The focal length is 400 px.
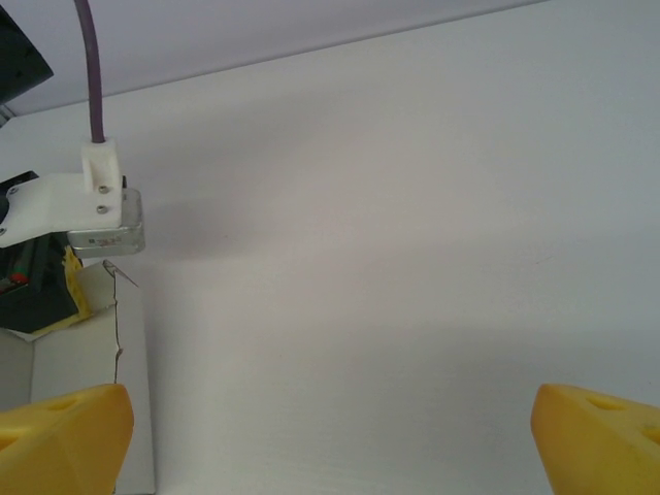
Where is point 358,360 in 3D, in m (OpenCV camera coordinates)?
(0.016, 0.071, 0.251)

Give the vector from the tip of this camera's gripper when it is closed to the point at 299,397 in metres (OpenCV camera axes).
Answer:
(-0.021, 0.057, 0.153)

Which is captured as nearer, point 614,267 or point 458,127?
point 614,267

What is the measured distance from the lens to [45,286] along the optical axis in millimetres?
248

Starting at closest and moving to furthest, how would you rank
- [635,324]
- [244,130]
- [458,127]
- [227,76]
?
1. [635,324]
2. [458,127]
3. [244,130]
4. [227,76]

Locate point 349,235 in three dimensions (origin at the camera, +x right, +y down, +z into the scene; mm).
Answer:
(13, -9, 317)

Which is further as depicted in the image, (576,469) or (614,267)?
(614,267)

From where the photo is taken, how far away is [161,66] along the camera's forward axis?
66.6 cm

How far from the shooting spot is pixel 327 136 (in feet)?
1.33

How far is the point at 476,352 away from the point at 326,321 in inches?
3.87

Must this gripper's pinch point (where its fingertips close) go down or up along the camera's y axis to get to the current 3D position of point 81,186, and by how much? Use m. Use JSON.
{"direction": "up", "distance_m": 0.073}

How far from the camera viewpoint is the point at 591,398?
0.08 metres

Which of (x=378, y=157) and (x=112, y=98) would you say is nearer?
(x=378, y=157)

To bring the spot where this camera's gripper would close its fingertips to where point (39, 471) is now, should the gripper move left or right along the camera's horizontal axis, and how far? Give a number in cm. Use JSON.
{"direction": "left", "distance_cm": 4.9}

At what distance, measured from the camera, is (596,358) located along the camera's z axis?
8.28 inches

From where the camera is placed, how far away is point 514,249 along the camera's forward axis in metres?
0.27

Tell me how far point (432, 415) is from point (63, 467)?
0.612 ft

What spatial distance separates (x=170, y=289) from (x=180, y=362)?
73mm

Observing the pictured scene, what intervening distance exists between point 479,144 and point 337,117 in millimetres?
154

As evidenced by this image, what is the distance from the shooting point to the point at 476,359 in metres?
0.23

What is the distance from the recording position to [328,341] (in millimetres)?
265

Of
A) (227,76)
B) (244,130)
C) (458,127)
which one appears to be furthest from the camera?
(227,76)

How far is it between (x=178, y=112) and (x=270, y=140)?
0.608ft

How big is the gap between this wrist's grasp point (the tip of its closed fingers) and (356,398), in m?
0.15

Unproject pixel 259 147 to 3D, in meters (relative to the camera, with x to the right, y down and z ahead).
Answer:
(-0.077, -0.105, 0.428)

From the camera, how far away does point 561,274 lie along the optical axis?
24.4 centimetres

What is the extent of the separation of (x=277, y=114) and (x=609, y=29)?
339mm
